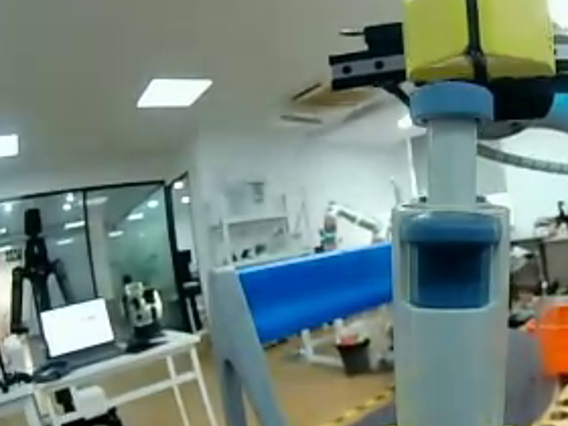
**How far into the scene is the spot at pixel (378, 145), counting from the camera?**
651 centimeters

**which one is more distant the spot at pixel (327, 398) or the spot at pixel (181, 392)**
the spot at pixel (181, 392)

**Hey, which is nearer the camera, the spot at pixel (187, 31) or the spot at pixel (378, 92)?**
the spot at pixel (187, 31)

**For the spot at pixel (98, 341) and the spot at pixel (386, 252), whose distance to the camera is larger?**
the spot at pixel (98, 341)

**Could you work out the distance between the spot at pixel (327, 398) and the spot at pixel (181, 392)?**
146 centimeters

